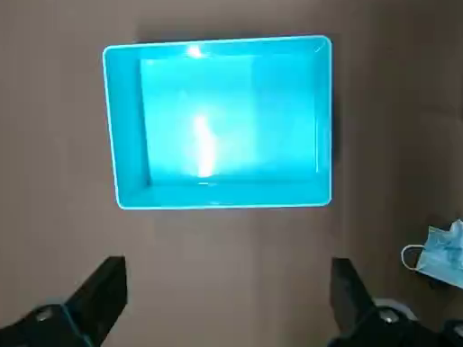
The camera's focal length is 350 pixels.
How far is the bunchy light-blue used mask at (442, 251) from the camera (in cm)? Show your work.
Physical size: about 9.9 cm
Opposite edges: (433, 277), (453, 223)
Apparent size = sqrt((453 - 433)^2 + (277 - 223)^2) = 58 px
Distance from the camera = focal length * physical size / apparent size = 350 * 9.9 / 58 = 59.7 cm
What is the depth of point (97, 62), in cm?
59.1
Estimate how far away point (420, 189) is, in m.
0.60
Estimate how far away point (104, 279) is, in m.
0.12
